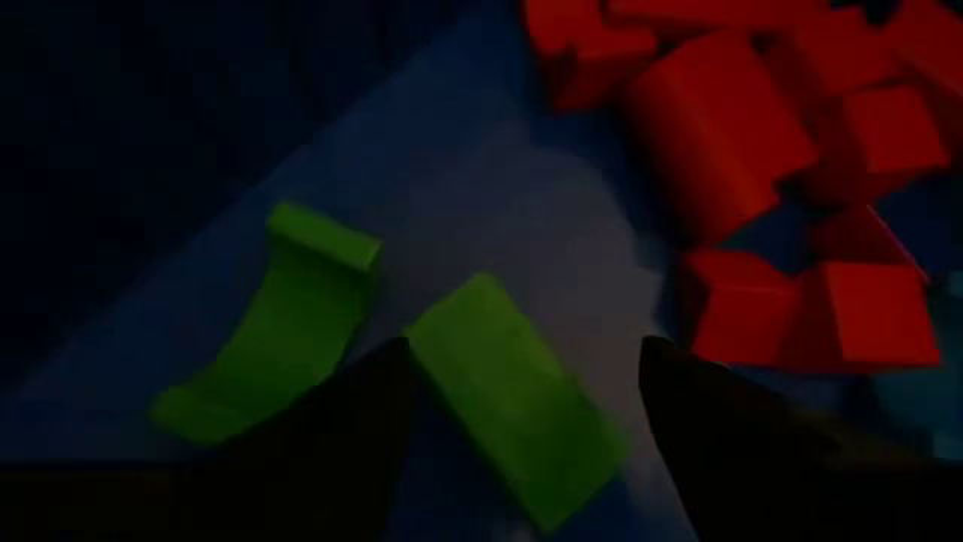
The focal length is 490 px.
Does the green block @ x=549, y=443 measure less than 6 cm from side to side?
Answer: yes
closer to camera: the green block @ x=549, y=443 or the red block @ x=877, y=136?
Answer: green block
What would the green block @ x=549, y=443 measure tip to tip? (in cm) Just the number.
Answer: 6.1
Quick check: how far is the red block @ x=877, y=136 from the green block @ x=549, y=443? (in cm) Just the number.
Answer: 15.8
